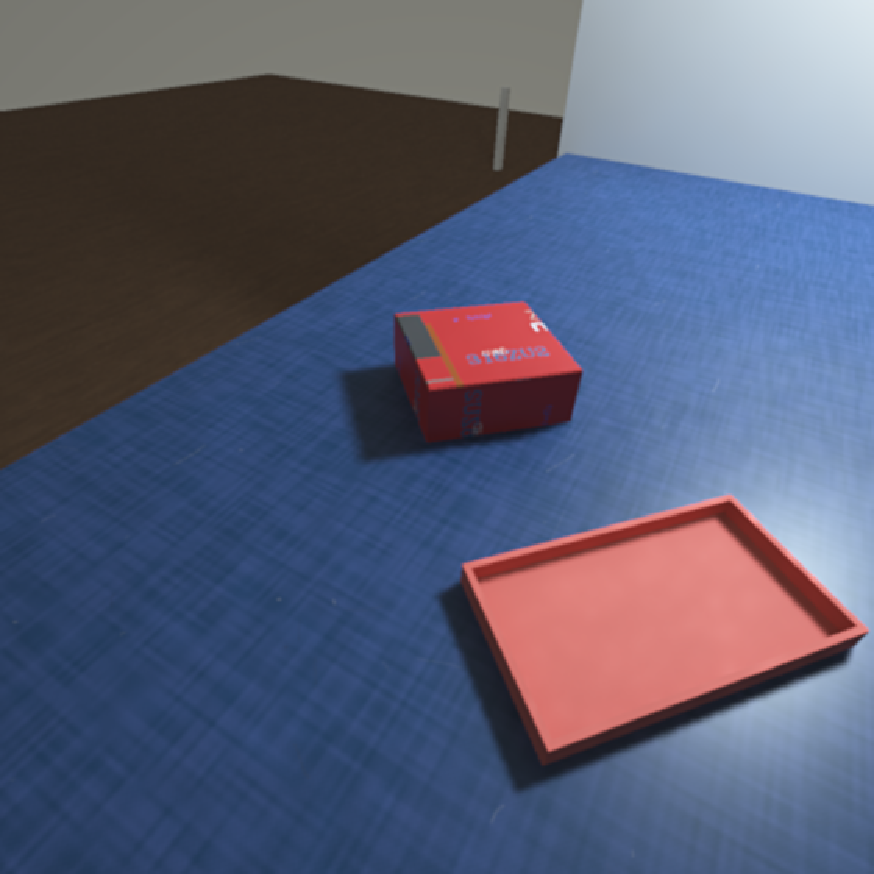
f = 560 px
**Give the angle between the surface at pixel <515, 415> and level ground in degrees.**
90°

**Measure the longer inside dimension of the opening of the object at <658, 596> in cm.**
12.8 centimeters

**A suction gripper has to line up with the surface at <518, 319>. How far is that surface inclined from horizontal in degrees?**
0°

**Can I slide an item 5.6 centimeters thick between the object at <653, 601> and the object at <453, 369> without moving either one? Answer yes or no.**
yes

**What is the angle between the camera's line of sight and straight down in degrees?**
50°

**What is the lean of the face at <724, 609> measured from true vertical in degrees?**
90°

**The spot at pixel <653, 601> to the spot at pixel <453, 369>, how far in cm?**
14.3 centimeters

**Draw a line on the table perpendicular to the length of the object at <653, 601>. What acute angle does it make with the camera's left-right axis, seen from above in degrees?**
69°

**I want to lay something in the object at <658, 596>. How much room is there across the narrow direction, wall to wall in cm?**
6.8 centimeters

